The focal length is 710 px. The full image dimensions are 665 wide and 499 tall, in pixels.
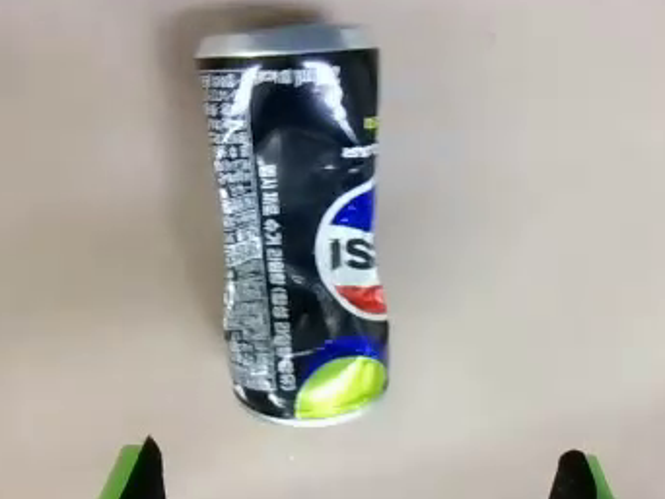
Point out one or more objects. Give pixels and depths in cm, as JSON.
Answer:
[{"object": "dark can", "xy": [292, 224], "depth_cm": 17.5}]

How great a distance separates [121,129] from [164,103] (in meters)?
0.014

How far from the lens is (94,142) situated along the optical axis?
0.604 ft

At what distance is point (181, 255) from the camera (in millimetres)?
208

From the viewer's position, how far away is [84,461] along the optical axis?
21.4 cm

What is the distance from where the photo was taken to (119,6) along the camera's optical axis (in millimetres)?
175

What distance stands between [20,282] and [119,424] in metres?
0.060

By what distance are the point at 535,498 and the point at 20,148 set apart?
27.5 cm

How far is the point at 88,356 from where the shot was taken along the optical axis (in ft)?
0.669

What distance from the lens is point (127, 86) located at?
183 mm

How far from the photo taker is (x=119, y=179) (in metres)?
0.191

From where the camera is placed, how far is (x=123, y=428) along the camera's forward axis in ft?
0.712

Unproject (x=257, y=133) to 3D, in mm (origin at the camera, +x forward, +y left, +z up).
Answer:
(166, 18, 28)

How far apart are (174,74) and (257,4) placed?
1.23 inches

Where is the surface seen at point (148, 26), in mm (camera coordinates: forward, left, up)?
(181, 49, 61)
